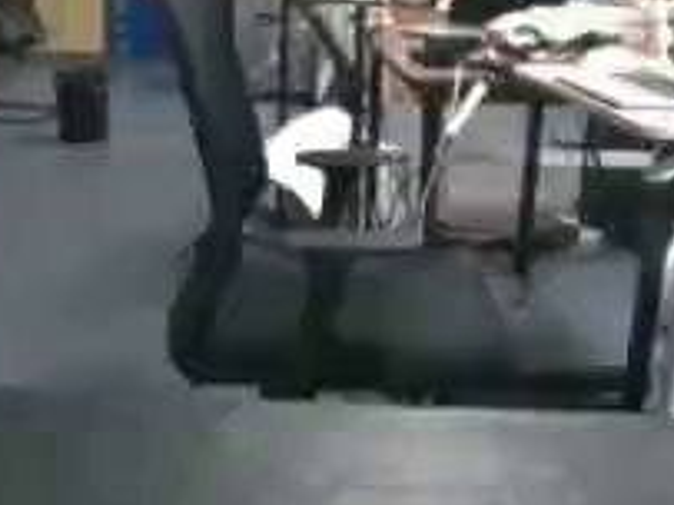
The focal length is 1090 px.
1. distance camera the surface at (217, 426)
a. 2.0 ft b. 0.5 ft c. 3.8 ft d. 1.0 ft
a
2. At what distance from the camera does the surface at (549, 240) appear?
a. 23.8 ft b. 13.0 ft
b
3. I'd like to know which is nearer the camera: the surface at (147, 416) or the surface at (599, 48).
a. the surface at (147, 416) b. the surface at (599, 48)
a
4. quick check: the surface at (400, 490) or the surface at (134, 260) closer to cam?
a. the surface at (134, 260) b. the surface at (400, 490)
b
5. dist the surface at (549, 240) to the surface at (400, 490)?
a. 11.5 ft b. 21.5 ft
a
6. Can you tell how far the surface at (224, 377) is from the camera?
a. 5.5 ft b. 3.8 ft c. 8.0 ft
a
